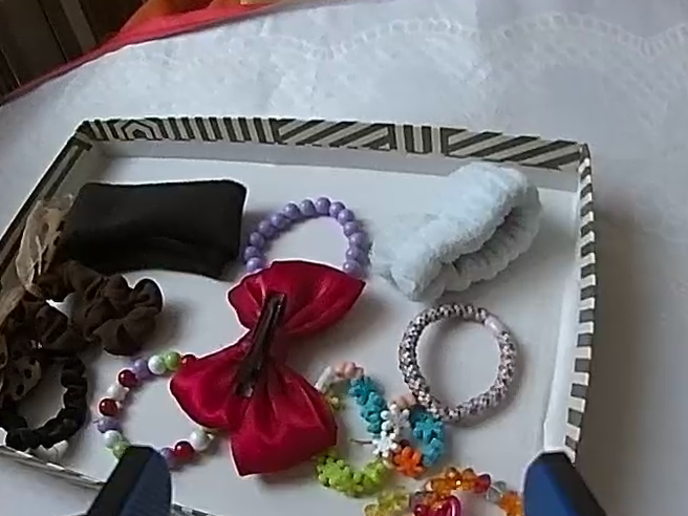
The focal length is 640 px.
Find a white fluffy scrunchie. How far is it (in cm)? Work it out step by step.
Position in the image: (484, 226)
Endpoints: (392, 283), (531, 182)
Apparent size = √((531 - 392)² + (283 - 182)²) = 172 px
Physical size ≈ 8.4 cm
Depth = focal length × physical size / apparent size = 640 × 8.4 / 172 = 31.3 cm
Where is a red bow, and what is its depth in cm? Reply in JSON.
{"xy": [239, 391], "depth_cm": 28.7}
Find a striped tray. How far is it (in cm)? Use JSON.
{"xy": [379, 169], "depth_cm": 38.2}
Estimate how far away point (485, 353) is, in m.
0.301
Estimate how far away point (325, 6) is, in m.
0.434
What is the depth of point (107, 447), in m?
0.300
